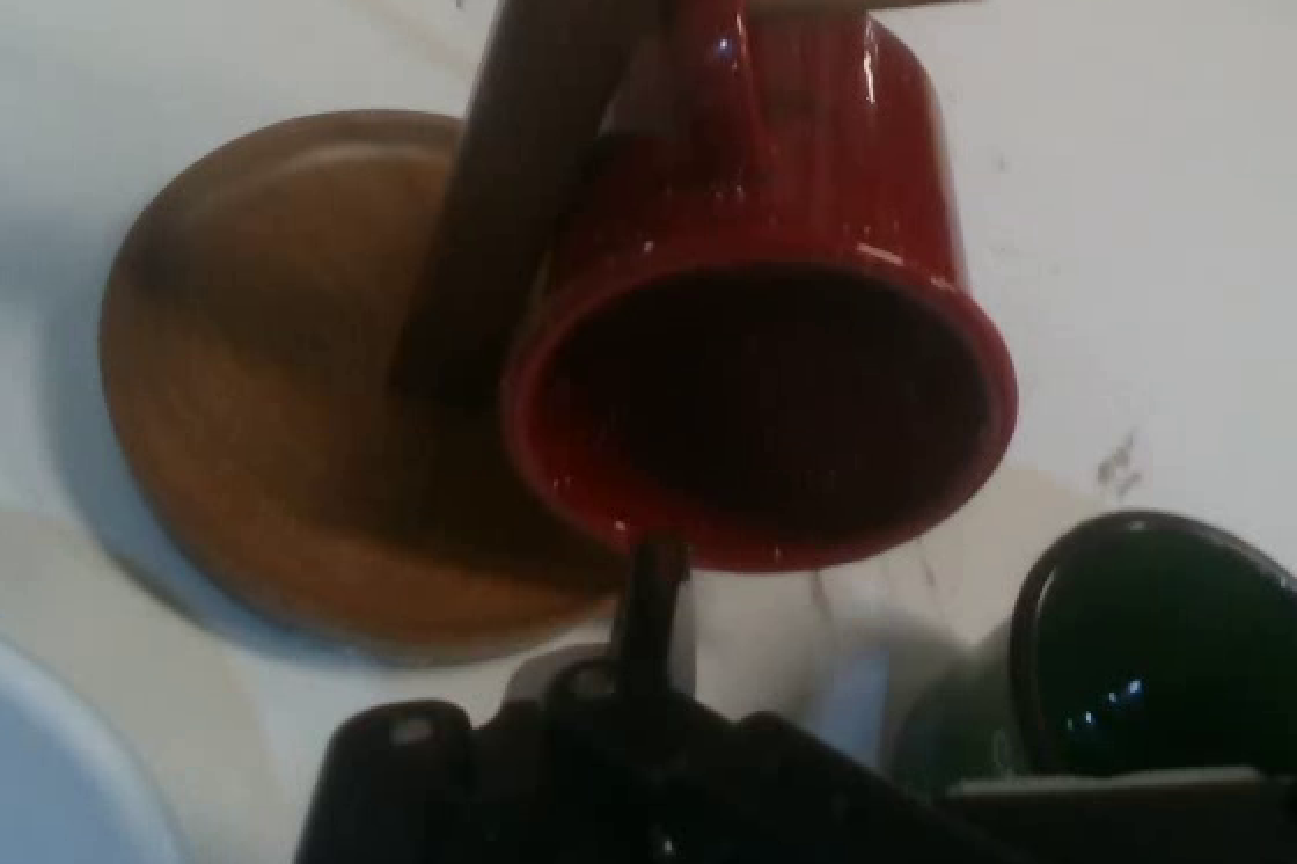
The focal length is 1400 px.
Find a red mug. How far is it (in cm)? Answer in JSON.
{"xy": [758, 369], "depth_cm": 32.0}
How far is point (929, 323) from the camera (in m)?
0.283
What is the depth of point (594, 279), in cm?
24.4
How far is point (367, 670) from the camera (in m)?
0.304
